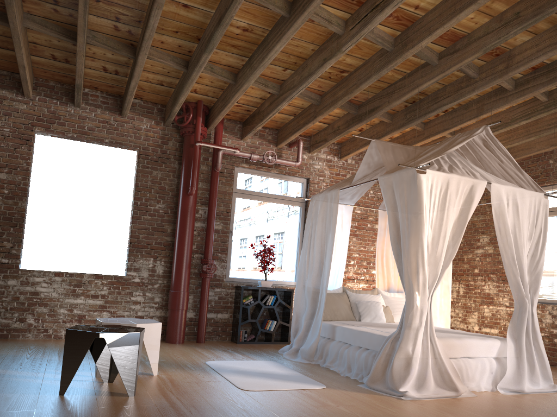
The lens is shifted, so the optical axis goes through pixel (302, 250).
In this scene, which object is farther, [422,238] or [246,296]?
[246,296]

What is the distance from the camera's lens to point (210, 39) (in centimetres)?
468

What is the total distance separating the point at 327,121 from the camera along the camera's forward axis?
7.24 meters

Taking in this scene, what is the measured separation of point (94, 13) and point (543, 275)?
682 centimetres

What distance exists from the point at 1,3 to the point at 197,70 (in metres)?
1.92

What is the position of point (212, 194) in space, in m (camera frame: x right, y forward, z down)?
(-1.31, 6.95, -0.80)

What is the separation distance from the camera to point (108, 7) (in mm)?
4642

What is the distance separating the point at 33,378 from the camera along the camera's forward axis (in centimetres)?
400

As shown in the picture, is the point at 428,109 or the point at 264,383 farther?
the point at 428,109

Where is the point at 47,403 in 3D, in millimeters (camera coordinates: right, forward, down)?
(-1749, 3301, 1060)

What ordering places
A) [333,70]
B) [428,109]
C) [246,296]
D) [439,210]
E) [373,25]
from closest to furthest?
[373,25] < [439,210] < [333,70] < [428,109] < [246,296]

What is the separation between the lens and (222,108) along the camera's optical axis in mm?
6357

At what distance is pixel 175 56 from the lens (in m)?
5.52

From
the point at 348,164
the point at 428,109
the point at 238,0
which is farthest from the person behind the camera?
the point at 348,164

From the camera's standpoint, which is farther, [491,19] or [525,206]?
[525,206]

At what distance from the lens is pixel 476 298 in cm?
829

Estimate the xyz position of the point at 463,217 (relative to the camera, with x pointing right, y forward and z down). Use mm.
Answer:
(1578, 4697, -318)

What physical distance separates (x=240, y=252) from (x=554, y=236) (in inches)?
186

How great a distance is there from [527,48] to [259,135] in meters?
4.01

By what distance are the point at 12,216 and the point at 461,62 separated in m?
5.61

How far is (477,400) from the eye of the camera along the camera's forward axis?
4.32 meters

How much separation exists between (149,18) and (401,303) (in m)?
4.66

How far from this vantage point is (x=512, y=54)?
5.04 metres
